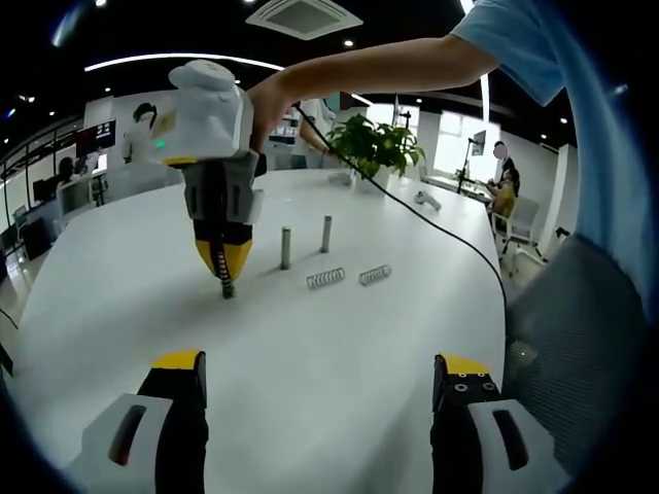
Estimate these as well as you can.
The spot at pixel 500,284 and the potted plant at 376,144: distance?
64.7 centimeters

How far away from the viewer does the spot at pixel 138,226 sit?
37.1 centimeters

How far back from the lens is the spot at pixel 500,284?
30.7 centimeters

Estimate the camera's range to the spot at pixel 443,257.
38.2 centimeters

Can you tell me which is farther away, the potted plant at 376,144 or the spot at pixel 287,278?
the potted plant at 376,144

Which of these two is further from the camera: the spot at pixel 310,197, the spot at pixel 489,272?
the spot at pixel 310,197

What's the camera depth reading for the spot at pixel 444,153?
443.6 centimeters

